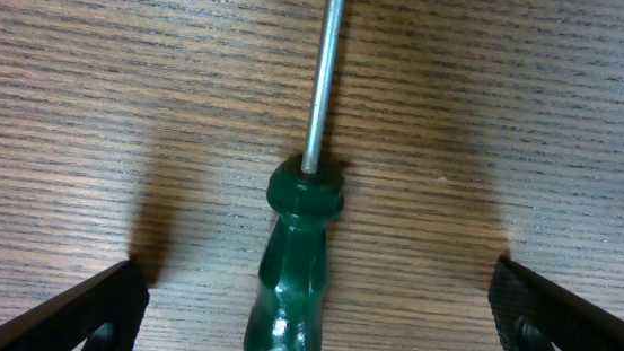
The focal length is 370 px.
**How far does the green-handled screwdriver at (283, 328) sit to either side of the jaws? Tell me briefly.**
From here, 0.008 metres to the left.

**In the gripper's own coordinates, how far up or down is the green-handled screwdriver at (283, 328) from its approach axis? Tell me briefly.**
Move 0.001 metres down.

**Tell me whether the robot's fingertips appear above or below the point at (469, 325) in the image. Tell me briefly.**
In the image, the robot's fingertips are above the point at (469, 325).

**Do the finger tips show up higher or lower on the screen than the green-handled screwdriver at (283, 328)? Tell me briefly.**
The finger tips are higher in the frame.

